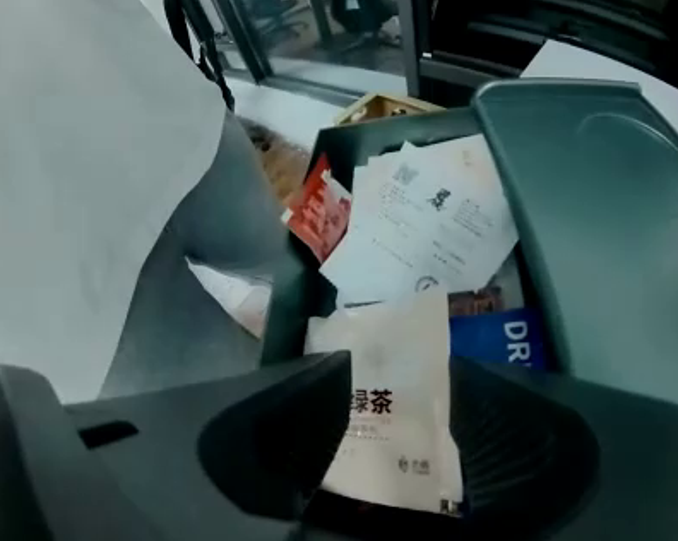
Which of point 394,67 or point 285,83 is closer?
point 394,67

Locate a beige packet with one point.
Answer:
(392, 353)

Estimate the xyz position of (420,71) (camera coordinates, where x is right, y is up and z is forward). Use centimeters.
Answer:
(28.3, 75.9, 77.1)

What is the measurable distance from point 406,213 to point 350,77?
188.3 cm

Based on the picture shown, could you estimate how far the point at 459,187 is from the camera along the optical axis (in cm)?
12.4

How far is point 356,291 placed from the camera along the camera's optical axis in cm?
15.7

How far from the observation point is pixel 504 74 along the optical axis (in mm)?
574

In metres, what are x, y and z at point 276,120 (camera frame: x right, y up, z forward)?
(-0.469, 1.009, 1.617)

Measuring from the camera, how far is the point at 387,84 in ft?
4.46

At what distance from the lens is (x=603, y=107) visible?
0.09 metres

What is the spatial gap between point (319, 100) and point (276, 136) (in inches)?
14.73

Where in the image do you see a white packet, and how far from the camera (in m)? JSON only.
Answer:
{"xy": [423, 216], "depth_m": 0.132}

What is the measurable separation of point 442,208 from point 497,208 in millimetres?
29

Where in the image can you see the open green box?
[291, 257]

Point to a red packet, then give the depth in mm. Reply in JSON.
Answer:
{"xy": [322, 216], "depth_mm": 164}

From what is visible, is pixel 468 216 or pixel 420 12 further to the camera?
pixel 420 12

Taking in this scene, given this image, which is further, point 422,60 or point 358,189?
point 422,60

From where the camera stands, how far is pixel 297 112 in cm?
155.4

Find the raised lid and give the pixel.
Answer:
[651, 231]

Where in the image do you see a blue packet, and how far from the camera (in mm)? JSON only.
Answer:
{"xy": [536, 339], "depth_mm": 94}

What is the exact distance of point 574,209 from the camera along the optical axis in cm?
8.4

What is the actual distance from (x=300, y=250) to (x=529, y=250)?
12.4 centimetres

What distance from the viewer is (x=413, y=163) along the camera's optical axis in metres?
0.14
